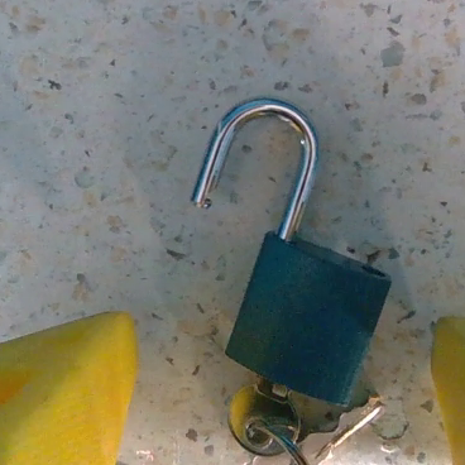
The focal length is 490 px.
Camera stays still; the small padlock seen at (307, 314) moves. Right or left to be horizontally centred?
1. right
2. left
=> 2
Straight-line distance from the fingertips of the gripper to the tiny key seen at (255, 420): at most 4 centimeters?
1. Yes
2. No
=> 1
On the screen, to get to the small padlock seen at (307, 314), which vertical direction does the tiny key seen at (255, 420) need to take?
1. down
2. up
=> 2
